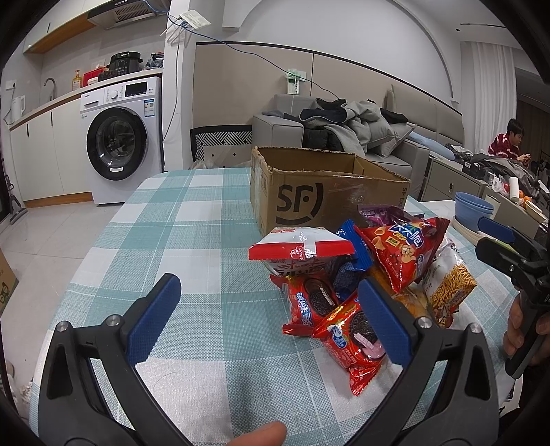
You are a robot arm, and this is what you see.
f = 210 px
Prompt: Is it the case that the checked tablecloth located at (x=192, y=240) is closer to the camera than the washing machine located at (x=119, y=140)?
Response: yep

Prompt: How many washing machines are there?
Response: Just one

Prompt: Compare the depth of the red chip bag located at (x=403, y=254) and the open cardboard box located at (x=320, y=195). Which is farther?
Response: the open cardboard box

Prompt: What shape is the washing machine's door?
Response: The door is round.

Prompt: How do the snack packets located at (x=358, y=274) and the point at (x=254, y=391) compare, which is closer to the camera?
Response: the point at (x=254, y=391)

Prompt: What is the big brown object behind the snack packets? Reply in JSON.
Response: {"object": "cardboard box"}

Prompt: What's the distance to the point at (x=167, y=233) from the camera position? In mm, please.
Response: 284 mm

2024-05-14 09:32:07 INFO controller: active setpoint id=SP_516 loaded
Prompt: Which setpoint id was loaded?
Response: SP_516

